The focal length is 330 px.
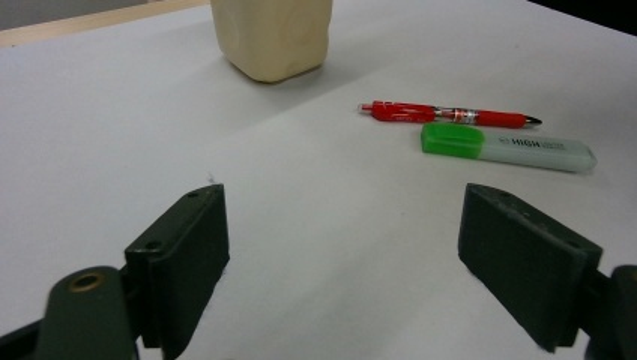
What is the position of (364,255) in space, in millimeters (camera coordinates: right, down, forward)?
(25, 42, 181)

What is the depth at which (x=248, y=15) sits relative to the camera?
0.794 feet

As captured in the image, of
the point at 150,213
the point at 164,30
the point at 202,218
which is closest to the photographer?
the point at 202,218

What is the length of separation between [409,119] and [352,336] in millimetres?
175

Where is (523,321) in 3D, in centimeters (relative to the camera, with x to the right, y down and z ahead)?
(4.9, 3.4, 7.7)

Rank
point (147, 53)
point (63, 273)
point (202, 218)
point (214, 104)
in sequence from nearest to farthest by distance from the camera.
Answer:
point (202, 218), point (63, 273), point (214, 104), point (147, 53)

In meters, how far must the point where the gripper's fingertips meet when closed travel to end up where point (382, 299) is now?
0.077

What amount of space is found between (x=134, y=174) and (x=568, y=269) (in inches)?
8.81

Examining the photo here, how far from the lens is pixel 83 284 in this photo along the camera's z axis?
2.39 inches

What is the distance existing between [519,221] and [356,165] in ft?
0.504

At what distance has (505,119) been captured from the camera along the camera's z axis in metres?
0.262

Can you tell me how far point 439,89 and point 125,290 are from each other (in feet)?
0.994

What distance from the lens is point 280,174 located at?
0.218m

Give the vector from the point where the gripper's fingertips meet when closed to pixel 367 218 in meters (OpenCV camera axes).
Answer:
(0.020, 0.016, 0.085)

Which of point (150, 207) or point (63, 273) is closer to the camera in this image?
point (63, 273)

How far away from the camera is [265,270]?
0.563 ft

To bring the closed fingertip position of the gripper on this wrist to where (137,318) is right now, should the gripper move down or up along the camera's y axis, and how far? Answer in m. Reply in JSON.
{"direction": "down", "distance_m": 0.020}

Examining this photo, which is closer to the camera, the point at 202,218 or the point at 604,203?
the point at 202,218

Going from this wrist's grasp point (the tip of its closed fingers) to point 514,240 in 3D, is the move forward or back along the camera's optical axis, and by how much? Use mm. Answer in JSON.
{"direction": "back", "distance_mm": 34}

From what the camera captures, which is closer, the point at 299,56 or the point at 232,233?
the point at 232,233

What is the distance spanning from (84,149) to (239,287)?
15.4 cm

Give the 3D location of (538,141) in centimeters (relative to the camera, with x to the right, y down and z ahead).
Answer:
(16.1, -2.8, 23.7)

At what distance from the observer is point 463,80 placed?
1.042 feet

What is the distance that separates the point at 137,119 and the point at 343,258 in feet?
0.619

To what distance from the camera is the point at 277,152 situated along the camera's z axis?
0.763 feet

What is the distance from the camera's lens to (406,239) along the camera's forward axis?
0.190 m

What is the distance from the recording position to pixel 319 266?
0.175 metres
